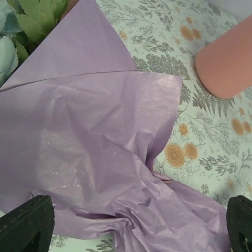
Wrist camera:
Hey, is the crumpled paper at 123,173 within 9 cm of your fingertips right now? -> Nope
